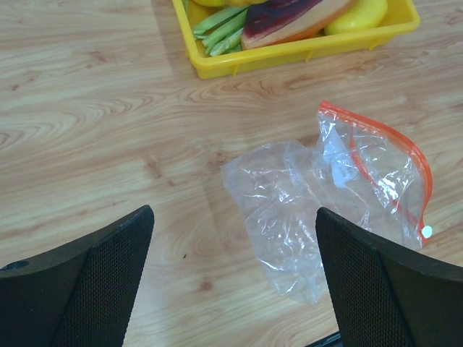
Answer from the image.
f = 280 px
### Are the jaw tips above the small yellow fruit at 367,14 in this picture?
No.

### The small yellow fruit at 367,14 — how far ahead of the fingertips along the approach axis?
Still 38.8 centimeters.

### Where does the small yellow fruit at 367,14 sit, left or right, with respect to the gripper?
From what I can see, right.

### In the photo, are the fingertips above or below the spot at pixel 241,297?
The fingertips appear above the spot at pixel 241,297 in the photo.

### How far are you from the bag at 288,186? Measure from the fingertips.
roughly 25.9 centimeters

